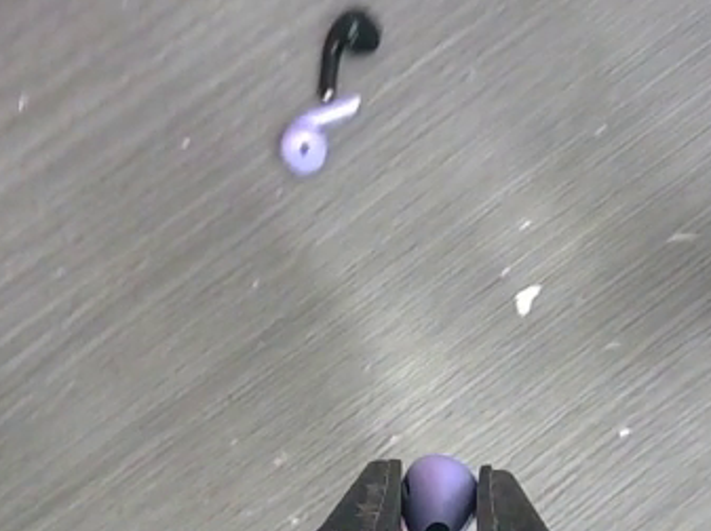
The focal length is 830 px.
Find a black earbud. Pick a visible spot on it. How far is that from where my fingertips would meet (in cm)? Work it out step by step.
Where the fingertips would meet: pixel (431, 483), depth ≈ 14.9 cm
Black earbud: pixel (355, 36), depth ≈ 27.8 cm
Forward = object depth − fingertip depth = 27.8 − 14.9 = 12.9 cm
Right of the fingertips ≈ -2.7 cm
Down from the fingertips ≈ -13.6 cm
Total distance = √(forward² + right² + down²) = √(12.9² + (-2.7)² + (-13.6)²) = 18.9 cm
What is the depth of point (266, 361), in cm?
29.1
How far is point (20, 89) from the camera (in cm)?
27.2
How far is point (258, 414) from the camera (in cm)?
29.3
